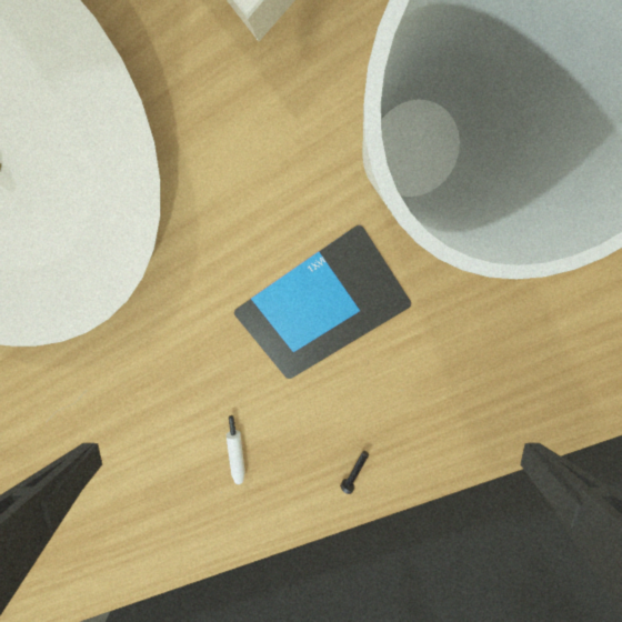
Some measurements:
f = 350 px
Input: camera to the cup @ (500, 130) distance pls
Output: About 0.127 meters.
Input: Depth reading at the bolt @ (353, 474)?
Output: Somewhere near 0.225 meters.
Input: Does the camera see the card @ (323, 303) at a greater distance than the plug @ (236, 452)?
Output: no
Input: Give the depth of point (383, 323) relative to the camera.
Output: Around 0.195 meters.
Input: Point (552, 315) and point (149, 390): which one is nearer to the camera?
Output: Pretty sure it's point (552, 315).
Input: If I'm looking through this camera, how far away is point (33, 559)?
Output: Point (33, 559) sits about 0.068 meters away.
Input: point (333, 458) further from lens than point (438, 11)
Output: yes
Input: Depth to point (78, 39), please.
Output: That's 0.143 meters.
